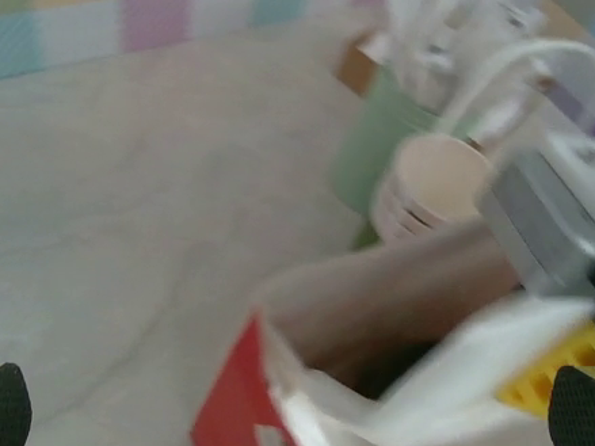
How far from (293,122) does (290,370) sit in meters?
0.456

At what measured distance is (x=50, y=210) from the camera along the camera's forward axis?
0.482 meters

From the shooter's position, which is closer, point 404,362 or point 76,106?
point 404,362

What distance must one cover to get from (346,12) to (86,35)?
15.14 inches

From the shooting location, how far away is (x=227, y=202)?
0.538 metres

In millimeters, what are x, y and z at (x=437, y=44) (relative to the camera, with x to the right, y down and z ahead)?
(126, -162, 475)

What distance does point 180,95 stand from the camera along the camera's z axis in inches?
23.57

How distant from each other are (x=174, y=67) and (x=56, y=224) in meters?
0.247

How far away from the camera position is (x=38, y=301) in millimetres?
436

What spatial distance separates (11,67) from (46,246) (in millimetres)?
215

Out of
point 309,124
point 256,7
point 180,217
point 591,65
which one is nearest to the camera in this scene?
point 180,217

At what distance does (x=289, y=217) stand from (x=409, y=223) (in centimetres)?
16.7

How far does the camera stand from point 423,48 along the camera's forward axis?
40.5 cm

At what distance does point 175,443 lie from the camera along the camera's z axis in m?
0.408

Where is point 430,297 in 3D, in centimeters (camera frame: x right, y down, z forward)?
(7.6, 4.2, 30.9)

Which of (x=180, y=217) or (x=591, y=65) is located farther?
(x=591, y=65)

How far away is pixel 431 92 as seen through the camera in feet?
1.415

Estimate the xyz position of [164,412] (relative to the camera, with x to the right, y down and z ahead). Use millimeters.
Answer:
(-103, 147, 418)

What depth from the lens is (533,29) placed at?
17.72 inches

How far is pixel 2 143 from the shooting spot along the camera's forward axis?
50.6 centimetres

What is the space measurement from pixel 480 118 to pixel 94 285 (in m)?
0.365

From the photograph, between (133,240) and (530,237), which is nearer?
(530,237)

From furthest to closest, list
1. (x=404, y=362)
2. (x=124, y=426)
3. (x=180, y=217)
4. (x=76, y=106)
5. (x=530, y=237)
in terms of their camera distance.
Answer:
1. (x=76, y=106)
2. (x=180, y=217)
3. (x=124, y=426)
4. (x=404, y=362)
5. (x=530, y=237)
